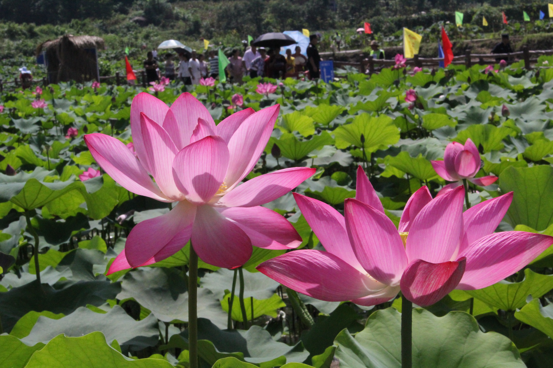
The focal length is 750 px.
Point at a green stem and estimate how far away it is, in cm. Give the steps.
Position in the image: (35, 246)
Edge pixels: (27, 211), (40, 284)
Apparent size = √((40 - 27)² + (284 - 211)²) = 74 px
Real size ≈ 13.5 cm
Distance = focal length × real size / apparent size = 750 × 13.5 / 74 = 136.8 cm
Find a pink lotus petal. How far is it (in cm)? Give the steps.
Position in the image: (319, 276)
Edge pixels: (261, 264), (380, 289)
Apparent size = √((380 - 261)² + (289 - 264)²) = 122 px
Real size ≈ 13.0 cm
Distance = focal length × real size / apparent size = 750 × 13.0 / 122 = 79.9 cm
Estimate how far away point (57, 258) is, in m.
1.595
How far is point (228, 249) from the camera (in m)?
0.849
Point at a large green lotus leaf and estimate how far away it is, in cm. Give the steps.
Position in the image: (98, 323)
Edge pixels: (33, 326), (158, 328)
Apparent size = √((158 - 33)² + (328 - 326)²) = 125 px
Real size ≈ 18.9 cm
Distance = focal length × real size / apparent size = 750 × 18.9 / 125 = 113.4 cm
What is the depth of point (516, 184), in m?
1.326
